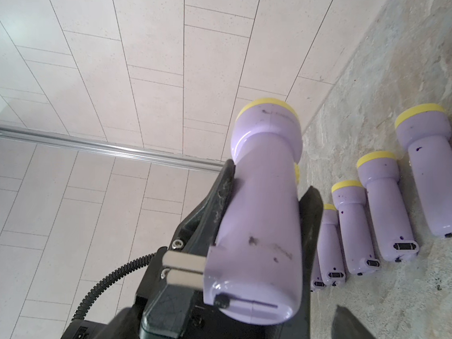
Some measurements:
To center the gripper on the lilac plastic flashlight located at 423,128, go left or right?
right

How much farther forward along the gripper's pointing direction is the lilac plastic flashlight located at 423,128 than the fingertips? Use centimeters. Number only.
20.1

